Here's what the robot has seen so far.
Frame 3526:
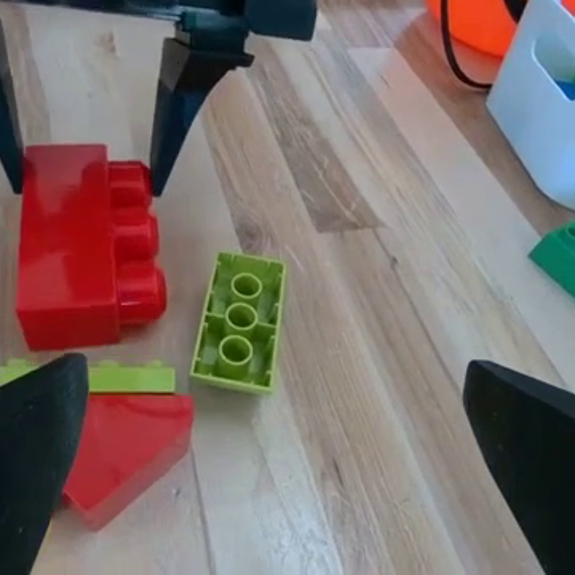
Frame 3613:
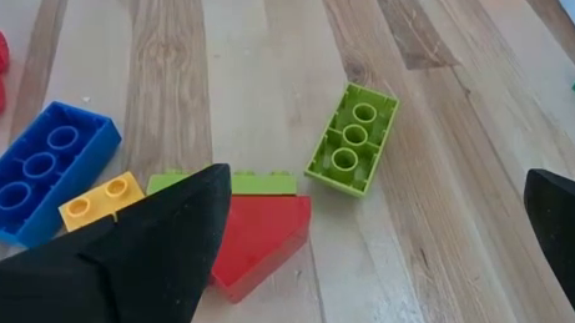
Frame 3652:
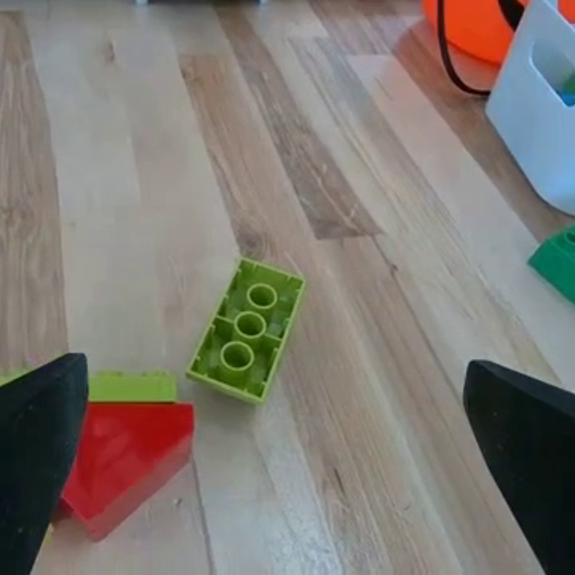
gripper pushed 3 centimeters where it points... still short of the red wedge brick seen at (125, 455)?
yes
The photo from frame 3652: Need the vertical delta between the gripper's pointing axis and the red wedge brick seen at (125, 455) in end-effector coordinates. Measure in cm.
5.3 centimeters down
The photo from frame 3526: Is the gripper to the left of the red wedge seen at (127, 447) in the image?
no
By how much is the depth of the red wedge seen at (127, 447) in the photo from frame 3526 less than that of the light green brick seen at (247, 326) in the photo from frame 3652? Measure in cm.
5.3 centimeters
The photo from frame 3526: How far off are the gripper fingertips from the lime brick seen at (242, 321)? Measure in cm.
10.8 centimeters
